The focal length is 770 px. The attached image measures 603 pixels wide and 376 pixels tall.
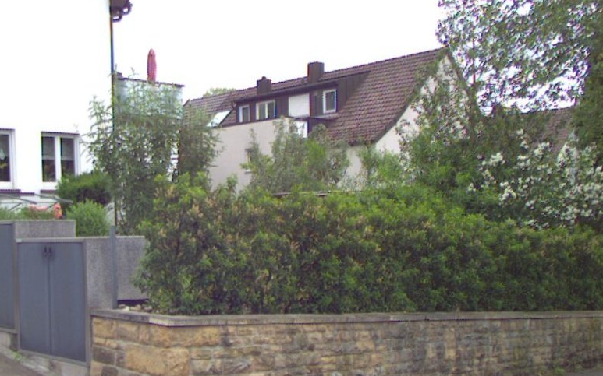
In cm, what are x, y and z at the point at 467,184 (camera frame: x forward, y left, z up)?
(1634, -319, 3)

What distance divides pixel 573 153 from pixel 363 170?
449 centimetres

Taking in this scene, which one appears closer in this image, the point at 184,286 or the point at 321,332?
the point at 184,286

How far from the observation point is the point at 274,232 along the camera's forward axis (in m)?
8.15

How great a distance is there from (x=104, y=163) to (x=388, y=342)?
4.05 m

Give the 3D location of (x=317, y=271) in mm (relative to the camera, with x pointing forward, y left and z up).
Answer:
(8810, -169, -903)

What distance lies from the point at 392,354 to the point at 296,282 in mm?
1489

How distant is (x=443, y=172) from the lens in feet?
53.5

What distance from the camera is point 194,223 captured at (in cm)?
705

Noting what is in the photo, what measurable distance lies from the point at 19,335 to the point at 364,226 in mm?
4217

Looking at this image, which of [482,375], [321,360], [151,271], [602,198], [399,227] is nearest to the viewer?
[151,271]

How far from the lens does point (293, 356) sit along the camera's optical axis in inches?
308

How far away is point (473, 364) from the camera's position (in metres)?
10.7

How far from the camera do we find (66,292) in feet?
24.8

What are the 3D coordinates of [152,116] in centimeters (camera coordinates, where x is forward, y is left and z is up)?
(949, 182, 86)

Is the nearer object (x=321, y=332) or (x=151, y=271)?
(x=151, y=271)

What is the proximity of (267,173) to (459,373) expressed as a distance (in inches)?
457

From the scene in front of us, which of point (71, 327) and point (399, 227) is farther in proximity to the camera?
point (399, 227)

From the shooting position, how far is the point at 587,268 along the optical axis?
14156 millimetres

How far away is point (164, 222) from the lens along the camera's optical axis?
729 centimetres

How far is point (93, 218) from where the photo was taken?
51.2ft

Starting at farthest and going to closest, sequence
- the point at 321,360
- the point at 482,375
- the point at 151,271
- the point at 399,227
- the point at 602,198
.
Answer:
the point at 602,198, the point at 482,375, the point at 399,227, the point at 321,360, the point at 151,271

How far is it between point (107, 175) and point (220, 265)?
272 cm
